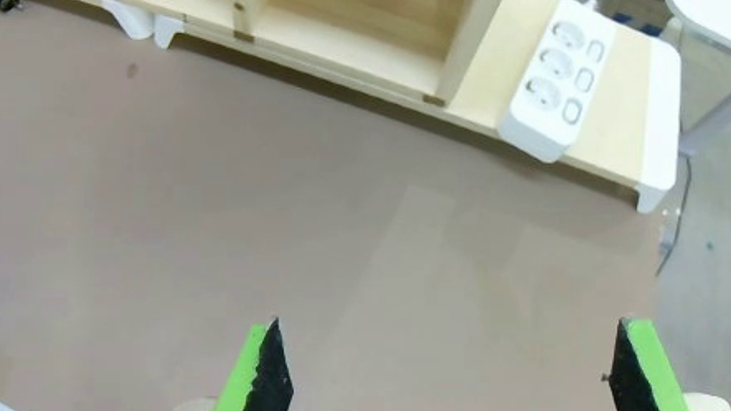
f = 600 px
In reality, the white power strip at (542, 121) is 67 millimeters wide.
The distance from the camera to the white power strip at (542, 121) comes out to 531 millimeters.
